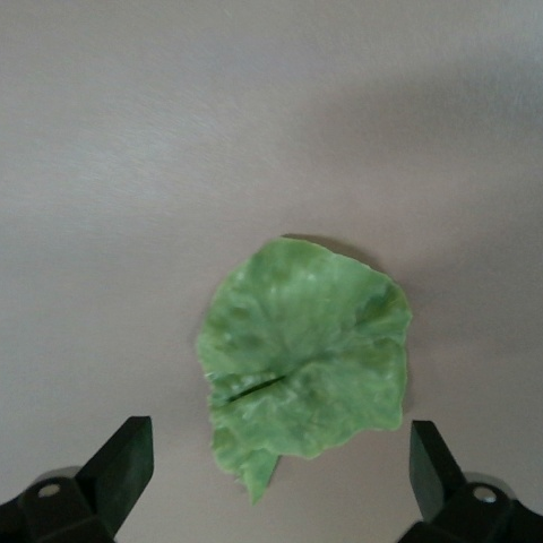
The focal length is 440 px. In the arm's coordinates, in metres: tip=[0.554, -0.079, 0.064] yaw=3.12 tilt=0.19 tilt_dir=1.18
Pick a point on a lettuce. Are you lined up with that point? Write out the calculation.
Lettuce: at (307, 361)
Spot straight below the gripper: (295, 380)
Gap right in the picture ~ 0.006 m
Gap up in the picture ~ 0.009 m
Picture right, in the arm's axes = (cos(yaw), sin(yaw)) = (cos(3.12), sin(3.12)) = (-1.000, 0.022)
Picture up, in the arm's axes = (-sin(yaw), cos(yaw)) = (-0.022, -1.000)
Move = gap right * picture right + gap up * picture up = 0.006 * (-1.000, 0.022) + 0.009 * (-0.022, -1.000) = (-0.006, -0.009) m
Target = tip + move = (0.554, -0.079) + (-0.006, -0.009) = (0.548, -0.088) m
Length of the move = sqrt((-0.006)**2 + (-0.009)**2) = 0.011 m
Lined up (within 0.02 m)? 0.011 < 0.02, so yes
